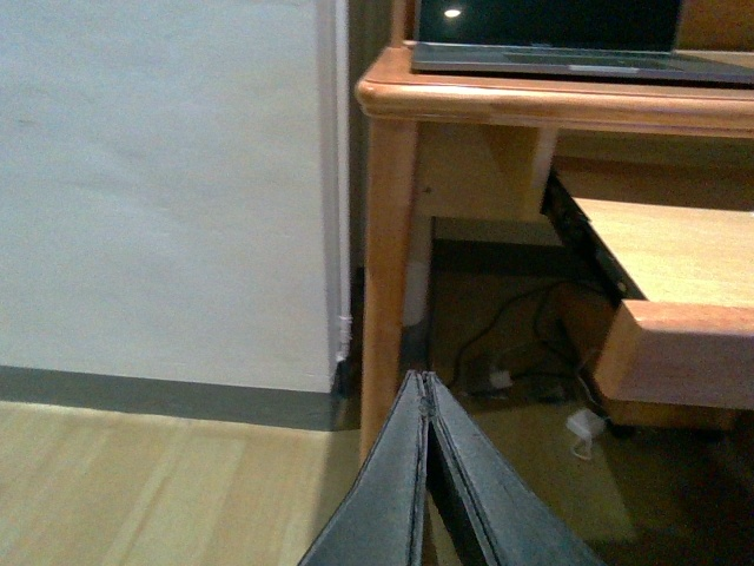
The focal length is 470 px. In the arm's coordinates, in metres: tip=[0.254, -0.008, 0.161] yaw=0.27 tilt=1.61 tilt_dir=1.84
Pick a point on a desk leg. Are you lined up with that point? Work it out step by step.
Desk leg: at (391, 136)
Spot straight below the gripper: (400, 562)
Error right in the image ≈ 0.005 m
Error up in the image ≈ 0.307 m
Image right, in the arm's axes = (cos(yaw), sin(yaw)) = (cos(0.27), sin(0.27)) = (0.964, 0.267)
Image up, in the arm's axes = (-sin(yaw), cos(yaw)) = (-0.267, 0.964)
Move = error right × image right + error up × image up = 0.005 × (0.964, 0.267) + 0.307 × (-0.267, 0.964) = (-0.077, 0.297) m
New position = tip + move = (0.254, -0.008) + (-0.077, 0.297) = (0.177, 0.289) m
Length of the move = √((-0.077)² + 0.297²) = 0.307 m
Lined up (within 0.02 m)? 0.307 ≥ 0.02, so no
